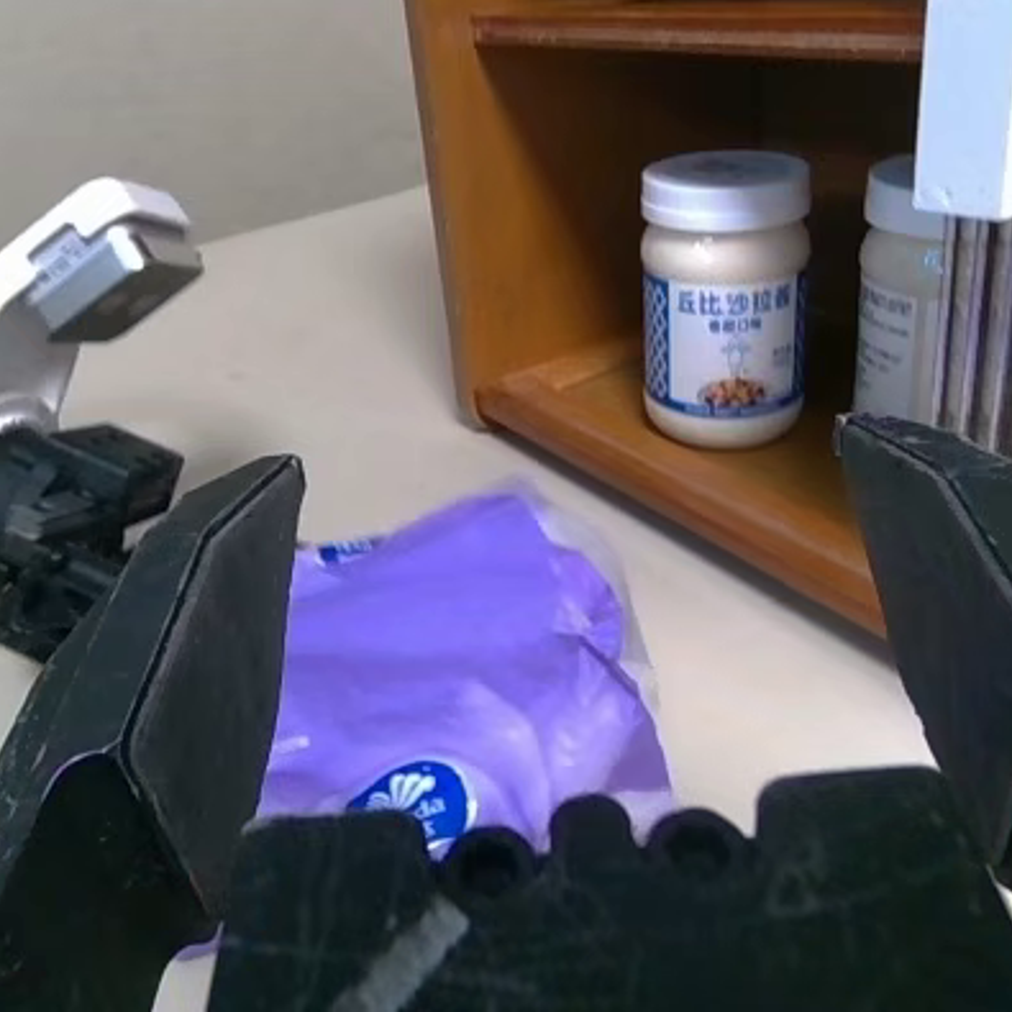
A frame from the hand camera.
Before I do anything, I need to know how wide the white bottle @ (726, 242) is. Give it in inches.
Looks like 2.0in.
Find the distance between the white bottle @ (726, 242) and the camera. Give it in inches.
Roughly 12.5in from the viewpoint.
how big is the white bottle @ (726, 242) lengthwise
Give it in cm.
around 9.9cm
